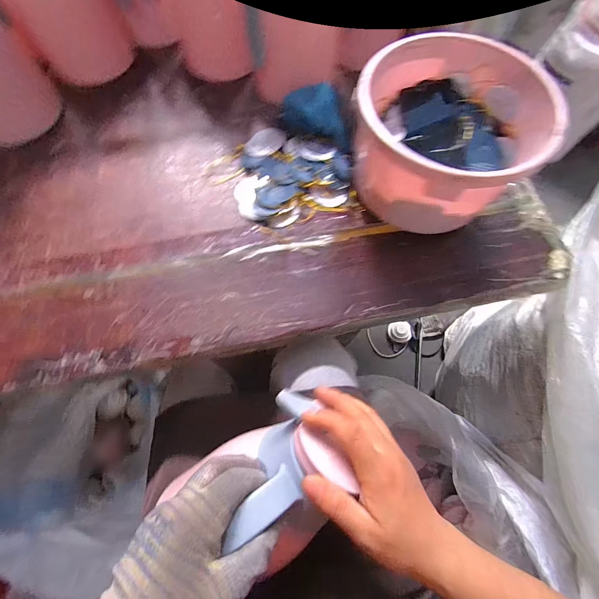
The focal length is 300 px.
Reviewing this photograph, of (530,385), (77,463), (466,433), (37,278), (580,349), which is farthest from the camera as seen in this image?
(77,463)

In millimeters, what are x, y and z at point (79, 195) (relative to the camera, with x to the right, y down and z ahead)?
(-330, -155, 450)

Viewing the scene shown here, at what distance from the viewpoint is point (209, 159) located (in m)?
0.474

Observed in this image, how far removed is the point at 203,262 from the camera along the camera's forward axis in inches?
16.24

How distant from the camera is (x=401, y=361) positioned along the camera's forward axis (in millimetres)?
1086

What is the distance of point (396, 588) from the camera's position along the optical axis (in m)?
0.327

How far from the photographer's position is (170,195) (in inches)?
17.60

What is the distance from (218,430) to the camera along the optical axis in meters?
0.484

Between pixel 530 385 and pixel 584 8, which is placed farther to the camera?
pixel 584 8

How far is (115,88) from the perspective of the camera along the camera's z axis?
53.0cm

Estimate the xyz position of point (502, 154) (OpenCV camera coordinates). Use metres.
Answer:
(0.266, -0.190, 0.394)

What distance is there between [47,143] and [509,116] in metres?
0.689

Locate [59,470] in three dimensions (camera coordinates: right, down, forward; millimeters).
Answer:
(-524, 374, 657)

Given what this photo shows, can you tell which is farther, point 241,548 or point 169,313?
point 169,313

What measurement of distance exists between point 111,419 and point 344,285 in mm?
740

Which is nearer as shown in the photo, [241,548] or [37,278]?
[241,548]

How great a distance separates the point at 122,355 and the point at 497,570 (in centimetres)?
42.6

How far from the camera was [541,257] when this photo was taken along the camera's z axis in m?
0.425

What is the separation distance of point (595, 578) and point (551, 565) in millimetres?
87

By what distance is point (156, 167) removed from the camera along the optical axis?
0.465 metres

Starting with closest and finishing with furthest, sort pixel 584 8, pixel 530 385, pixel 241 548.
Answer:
pixel 241 548, pixel 530 385, pixel 584 8

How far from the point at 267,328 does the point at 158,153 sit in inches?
13.31

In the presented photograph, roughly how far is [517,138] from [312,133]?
27.1 cm
